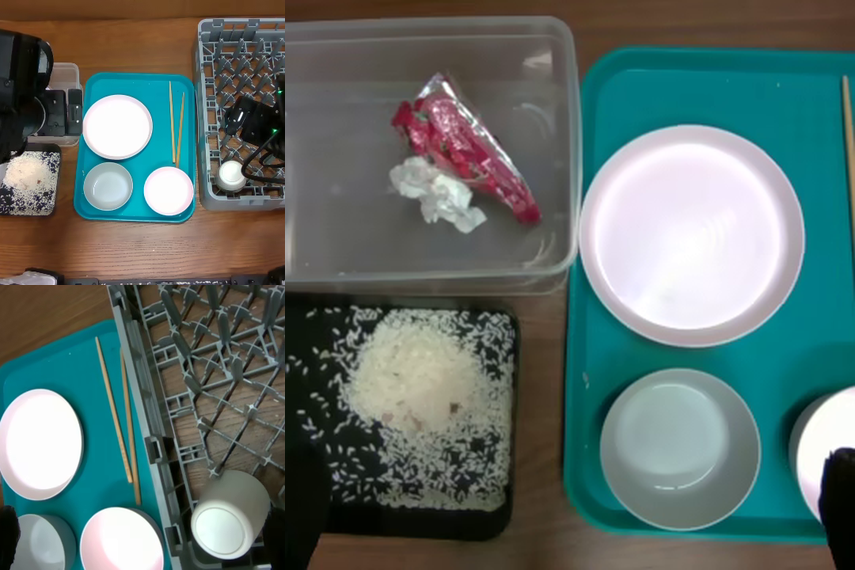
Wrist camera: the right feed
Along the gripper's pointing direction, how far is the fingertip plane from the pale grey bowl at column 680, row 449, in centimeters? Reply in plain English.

The fingertips would draw level with the pale grey bowl at column 680, row 449 after a forward move of 25.2 cm.

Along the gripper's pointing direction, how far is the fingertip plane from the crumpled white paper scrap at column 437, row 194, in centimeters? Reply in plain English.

The fingertips would draw level with the crumpled white paper scrap at column 437, row 194 after a forward move of 32.6 cm.

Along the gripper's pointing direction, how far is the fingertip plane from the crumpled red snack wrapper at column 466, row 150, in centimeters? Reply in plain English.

The fingertips would draw level with the crumpled red snack wrapper at column 466, row 150 after a forward move of 32.4 cm.

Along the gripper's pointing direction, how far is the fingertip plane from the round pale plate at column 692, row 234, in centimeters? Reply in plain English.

The fingertips would draw level with the round pale plate at column 692, row 234 after a forward move of 34.5 cm.

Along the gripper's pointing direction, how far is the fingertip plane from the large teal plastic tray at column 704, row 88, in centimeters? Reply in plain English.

The fingertips would draw level with the large teal plastic tray at column 704, row 88 after a forward move of 41.7 cm.

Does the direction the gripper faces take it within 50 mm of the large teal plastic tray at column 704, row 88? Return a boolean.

False

